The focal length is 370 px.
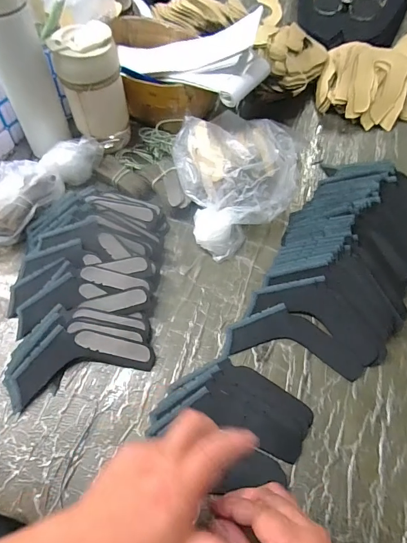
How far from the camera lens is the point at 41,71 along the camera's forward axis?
471 mm

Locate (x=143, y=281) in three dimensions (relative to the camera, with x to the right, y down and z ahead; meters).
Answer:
(-0.070, 0.013, 0.433)

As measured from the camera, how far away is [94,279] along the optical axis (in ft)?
1.449

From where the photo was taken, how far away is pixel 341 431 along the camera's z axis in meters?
0.378

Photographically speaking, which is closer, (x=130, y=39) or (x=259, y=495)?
(x=259, y=495)

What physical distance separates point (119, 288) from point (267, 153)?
260 mm

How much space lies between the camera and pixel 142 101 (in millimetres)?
562

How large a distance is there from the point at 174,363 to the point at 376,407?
0.726ft

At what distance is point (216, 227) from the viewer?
18.75 inches

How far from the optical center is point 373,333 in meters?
0.417

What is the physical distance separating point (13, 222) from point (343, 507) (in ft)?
1.604

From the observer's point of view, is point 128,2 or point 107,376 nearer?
point 107,376

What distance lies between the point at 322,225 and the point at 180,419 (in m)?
0.306

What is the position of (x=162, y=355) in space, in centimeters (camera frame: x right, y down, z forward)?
(-4.7, 9.6, 41.9)

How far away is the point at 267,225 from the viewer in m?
0.512

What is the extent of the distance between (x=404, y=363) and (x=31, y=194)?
498mm

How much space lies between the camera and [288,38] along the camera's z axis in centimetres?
59.6

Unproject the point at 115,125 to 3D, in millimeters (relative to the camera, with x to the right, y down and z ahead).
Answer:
(-129, -213, 545)

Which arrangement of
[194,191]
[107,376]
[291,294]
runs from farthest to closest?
[194,191] → [291,294] → [107,376]

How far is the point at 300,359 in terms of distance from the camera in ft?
1.367

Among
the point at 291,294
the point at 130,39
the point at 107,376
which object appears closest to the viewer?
the point at 107,376

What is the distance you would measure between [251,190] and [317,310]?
16.7 cm

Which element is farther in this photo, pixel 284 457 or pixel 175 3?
pixel 175 3
